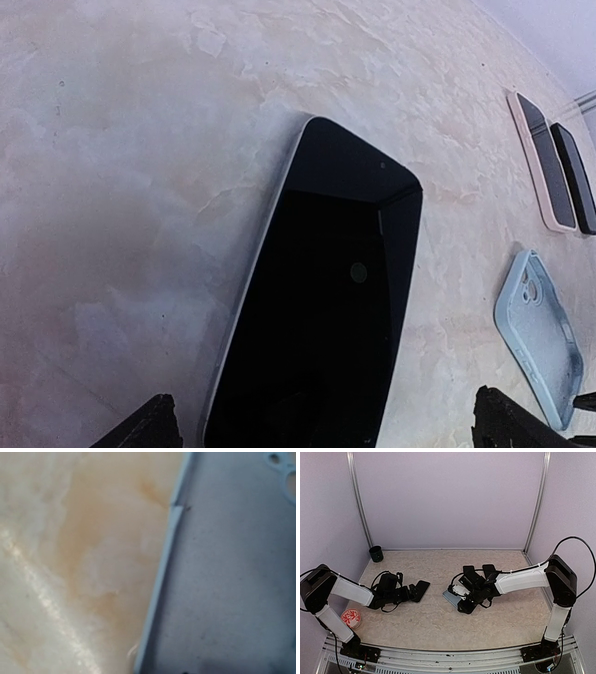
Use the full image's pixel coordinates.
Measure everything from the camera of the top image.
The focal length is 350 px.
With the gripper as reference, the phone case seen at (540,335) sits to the right.
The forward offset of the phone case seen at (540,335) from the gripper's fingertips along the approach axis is 0.11 m.
